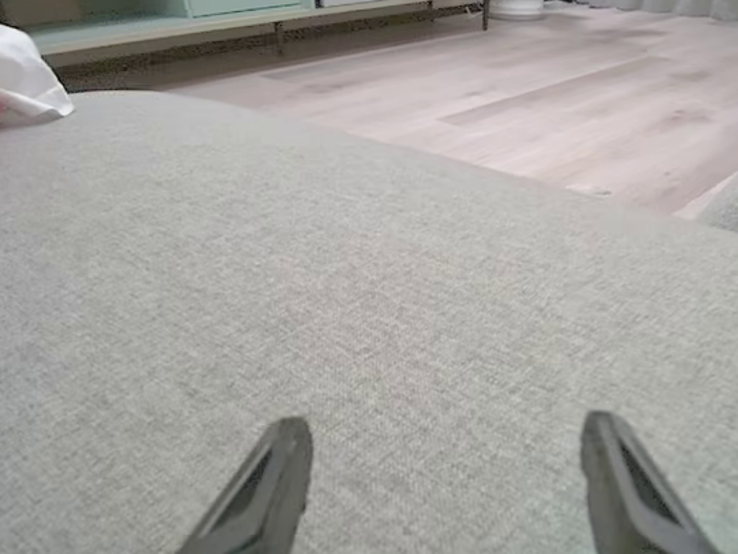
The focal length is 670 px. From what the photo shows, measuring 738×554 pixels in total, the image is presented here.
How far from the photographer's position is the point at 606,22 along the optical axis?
3.179m

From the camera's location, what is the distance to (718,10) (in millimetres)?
3258

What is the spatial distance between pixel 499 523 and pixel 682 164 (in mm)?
1542

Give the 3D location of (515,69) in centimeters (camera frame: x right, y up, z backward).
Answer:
(49.1, 68.3, -232.3)

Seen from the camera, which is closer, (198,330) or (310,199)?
(198,330)

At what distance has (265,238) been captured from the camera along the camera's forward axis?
234 millimetres

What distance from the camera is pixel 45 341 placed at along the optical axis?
0.183 m

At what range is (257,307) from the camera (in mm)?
192

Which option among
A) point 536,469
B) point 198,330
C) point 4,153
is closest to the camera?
point 536,469

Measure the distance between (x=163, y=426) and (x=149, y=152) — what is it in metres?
0.218

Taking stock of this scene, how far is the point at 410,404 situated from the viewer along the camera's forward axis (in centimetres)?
14.8

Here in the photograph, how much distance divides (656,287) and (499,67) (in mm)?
2264

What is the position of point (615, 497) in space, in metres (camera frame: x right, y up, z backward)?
(0.031, -0.028, -0.080)

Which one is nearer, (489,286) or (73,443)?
(73,443)

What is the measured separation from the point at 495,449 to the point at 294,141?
253 mm

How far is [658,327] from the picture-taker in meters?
0.173

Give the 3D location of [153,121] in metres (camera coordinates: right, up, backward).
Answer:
(-0.118, 0.084, -0.403)

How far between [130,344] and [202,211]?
92 millimetres

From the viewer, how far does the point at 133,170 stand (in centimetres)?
31.1

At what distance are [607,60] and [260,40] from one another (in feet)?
4.147

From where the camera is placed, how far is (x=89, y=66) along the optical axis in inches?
90.34

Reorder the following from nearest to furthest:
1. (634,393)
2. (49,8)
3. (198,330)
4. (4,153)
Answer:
(634,393) < (198,330) < (4,153) < (49,8)

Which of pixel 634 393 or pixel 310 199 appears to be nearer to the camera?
pixel 634 393
